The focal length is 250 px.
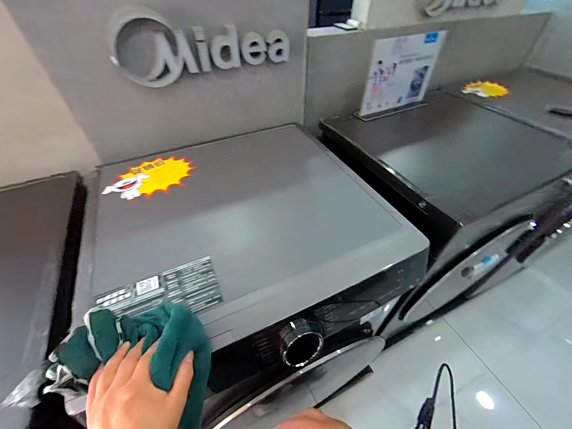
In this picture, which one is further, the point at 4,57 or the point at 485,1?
the point at 485,1

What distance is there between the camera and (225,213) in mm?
617

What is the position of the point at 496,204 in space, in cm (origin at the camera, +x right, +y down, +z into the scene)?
(94.3, -4.4, 111.2)

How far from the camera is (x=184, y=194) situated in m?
0.583

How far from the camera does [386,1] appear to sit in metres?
0.767

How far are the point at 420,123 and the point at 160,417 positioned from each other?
149.9 centimetres

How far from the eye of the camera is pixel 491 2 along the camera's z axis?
884 mm

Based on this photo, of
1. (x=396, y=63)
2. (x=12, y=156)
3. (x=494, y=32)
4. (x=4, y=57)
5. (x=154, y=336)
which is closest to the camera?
(x=154, y=336)

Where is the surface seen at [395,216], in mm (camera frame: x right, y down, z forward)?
(227, 4, 518)

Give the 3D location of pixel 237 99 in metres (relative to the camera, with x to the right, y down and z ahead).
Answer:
(-0.146, -0.345, 0.743)

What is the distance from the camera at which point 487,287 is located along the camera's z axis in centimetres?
125.5

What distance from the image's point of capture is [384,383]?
1138 millimetres

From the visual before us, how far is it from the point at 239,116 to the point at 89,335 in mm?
670

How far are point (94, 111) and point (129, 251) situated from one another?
15.40 inches

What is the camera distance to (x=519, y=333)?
144.9 cm

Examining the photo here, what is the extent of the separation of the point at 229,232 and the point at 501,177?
1.118 meters

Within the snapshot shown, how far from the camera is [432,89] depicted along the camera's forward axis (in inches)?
43.66

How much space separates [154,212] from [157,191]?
5.7cm

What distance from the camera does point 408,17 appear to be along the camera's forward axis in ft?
2.727

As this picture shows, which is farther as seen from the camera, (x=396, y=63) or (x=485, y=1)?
(x=485, y=1)

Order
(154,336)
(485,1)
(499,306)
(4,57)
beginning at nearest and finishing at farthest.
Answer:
(154,336)
(4,57)
(485,1)
(499,306)

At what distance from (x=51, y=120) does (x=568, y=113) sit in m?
1.499

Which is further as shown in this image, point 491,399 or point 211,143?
point 491,399
